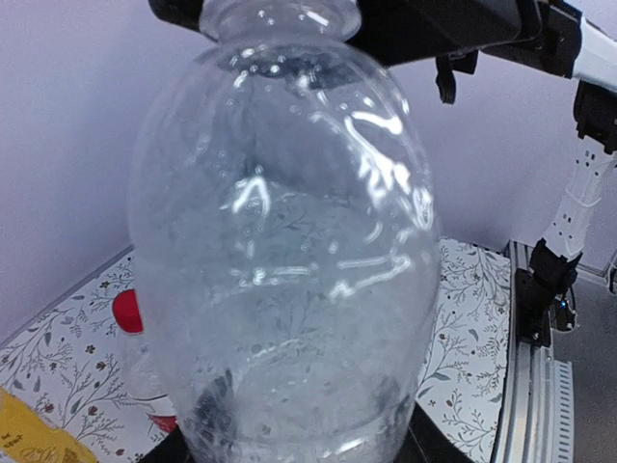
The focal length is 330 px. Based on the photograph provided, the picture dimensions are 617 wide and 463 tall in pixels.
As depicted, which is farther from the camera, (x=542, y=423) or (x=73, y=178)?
(x=73, y=178)

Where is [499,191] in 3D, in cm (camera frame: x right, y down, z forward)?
(43.8, -8.1, 65.0)

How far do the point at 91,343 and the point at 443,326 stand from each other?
56.0 cm

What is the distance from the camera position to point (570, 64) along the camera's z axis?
0.16m

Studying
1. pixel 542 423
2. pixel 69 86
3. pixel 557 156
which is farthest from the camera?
pixel 557 156

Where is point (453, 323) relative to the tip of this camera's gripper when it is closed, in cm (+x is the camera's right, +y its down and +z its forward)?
(24.2, 10.6, 39.2)

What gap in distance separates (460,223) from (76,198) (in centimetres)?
82.1

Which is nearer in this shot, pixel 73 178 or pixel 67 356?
pixel 67 356

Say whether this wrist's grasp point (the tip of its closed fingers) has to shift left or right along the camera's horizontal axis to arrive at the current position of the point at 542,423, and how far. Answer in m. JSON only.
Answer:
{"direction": "right", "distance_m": 0.330}

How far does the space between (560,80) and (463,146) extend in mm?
264

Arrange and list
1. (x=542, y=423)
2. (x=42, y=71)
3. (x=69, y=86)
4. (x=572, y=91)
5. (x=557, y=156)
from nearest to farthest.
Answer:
(x=542, y=423)
(x=42, y=71)
(x=69, y=86)
(x=572, y=91)
(x=557, y=156)

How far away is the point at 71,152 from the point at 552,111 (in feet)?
2.99

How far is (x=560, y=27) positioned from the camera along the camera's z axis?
0.14m

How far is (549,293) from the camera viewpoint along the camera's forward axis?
45.6 centimetres

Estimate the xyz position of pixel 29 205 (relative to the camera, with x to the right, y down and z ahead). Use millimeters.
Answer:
(-450, -35, 405)

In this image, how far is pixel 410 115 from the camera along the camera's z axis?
66.1 centimetres

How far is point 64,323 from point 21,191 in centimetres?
22.9

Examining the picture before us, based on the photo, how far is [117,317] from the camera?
208mm

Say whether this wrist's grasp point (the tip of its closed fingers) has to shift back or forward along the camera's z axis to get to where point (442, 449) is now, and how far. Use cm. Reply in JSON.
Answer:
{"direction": "back", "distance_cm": 3.9}

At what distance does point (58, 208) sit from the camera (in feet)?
1.50

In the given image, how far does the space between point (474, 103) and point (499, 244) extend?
0.35 m

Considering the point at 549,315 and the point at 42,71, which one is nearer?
the point at 42,71

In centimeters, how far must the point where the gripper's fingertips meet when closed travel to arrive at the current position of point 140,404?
25.4

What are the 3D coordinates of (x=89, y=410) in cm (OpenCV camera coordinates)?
(-28.8, 24.4, 32.6)

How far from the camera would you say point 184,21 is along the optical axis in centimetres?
6.9

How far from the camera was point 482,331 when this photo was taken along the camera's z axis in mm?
470

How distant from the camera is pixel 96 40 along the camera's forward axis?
1.377 ft
